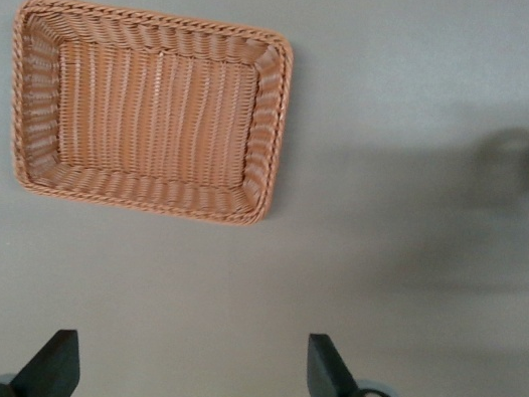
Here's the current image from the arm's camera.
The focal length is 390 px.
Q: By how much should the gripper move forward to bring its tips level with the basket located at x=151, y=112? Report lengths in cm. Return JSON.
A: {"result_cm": 40.2}
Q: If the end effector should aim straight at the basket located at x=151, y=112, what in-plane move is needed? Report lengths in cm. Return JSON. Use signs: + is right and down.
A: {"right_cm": -8.5, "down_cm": -16.2}
